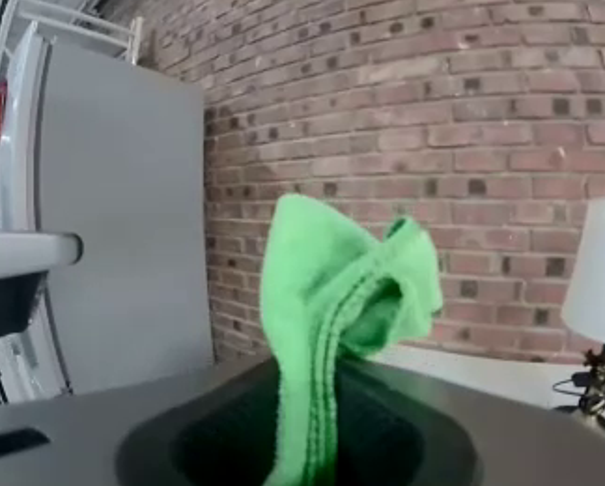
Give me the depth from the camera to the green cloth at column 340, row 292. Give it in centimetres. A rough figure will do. Somewhere near 10 cm.
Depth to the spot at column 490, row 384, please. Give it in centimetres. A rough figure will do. Maybe 50 cm.
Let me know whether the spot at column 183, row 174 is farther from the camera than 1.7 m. no
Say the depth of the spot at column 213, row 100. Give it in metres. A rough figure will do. 0.92 m from the camera.
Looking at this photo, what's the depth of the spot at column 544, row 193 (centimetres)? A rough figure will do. 49 cm.
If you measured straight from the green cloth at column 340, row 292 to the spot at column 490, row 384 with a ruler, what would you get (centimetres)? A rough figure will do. approx 62 cm
